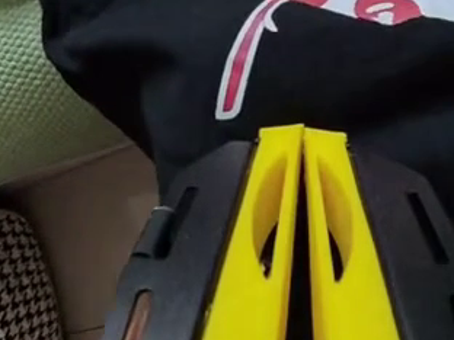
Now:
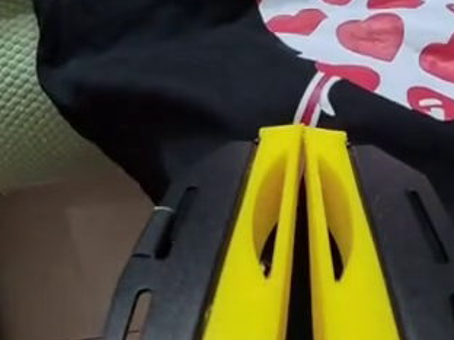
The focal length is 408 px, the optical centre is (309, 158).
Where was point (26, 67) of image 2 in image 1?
[37, 44]
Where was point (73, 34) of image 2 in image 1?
[69, 7]
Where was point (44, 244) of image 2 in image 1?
[99, 228]
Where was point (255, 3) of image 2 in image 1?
out of view
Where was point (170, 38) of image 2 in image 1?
out of view
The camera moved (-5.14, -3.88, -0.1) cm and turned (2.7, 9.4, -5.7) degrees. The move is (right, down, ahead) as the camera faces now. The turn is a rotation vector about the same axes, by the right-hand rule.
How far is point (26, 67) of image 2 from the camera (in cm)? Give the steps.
Same point in image 1: (37, 44)
Lens distortion: too large to triangulate
Depth ≈ 25.0 cm
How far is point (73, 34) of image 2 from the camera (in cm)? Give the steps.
Same point in image 1: (69, 7)
Lens distortion: too large to triangulate
Depth ≈ 24.1 cm
